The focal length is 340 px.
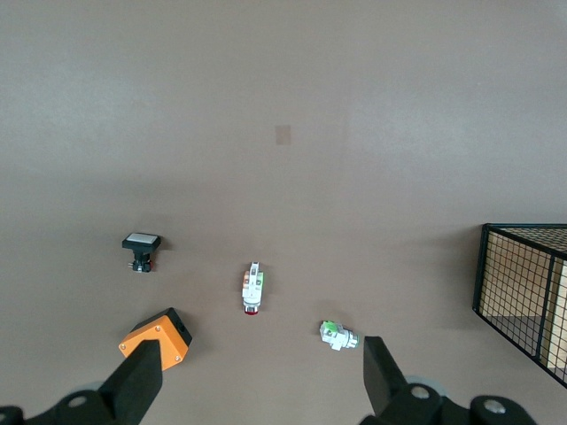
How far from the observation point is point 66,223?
55.2 cm

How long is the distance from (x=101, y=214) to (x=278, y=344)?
36.7 cm

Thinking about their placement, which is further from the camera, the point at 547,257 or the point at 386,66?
the point at 386,66

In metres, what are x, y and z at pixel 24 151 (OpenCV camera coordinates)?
(-0.407, -0.100, 0.528)

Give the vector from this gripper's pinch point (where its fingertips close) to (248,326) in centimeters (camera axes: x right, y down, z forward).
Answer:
(-5.5, 12.7, 42.6)

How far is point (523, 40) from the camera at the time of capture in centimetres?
50.3

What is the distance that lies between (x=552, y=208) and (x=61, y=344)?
0.861 m

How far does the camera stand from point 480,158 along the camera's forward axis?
537 millimetres

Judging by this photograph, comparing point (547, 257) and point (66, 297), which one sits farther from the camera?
point (66, 297)

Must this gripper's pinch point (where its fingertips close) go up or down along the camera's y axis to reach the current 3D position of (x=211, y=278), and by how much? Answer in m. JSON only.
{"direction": "down", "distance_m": 0.042}

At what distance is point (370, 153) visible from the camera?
0.534 metres

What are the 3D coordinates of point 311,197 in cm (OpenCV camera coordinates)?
(4.0, -3.1, 54.7)

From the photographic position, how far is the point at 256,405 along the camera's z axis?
0.622 metres

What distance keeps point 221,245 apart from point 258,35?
1.065 feet

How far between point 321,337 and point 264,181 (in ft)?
0.947

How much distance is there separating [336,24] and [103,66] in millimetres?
349

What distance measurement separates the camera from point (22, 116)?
0.518m

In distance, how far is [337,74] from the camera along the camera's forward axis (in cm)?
51.0

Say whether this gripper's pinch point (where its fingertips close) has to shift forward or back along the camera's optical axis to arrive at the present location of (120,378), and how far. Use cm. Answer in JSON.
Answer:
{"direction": "back", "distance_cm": 4.7}

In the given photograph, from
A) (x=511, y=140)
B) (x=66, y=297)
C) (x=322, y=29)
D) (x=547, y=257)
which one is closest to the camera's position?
(x=547, y=257)

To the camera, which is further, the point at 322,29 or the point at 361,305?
the point at 361,305

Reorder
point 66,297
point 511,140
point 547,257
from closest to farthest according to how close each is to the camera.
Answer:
1. point 547,257
2. point 511,140
3. point 66,297

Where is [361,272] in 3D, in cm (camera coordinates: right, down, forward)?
(12.6, 9.3, 57.3)

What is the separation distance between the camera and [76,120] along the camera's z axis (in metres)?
0.520

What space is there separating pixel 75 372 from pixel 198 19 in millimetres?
625

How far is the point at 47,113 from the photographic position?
0.518m

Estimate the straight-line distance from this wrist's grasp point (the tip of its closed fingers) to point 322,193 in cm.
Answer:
39.9
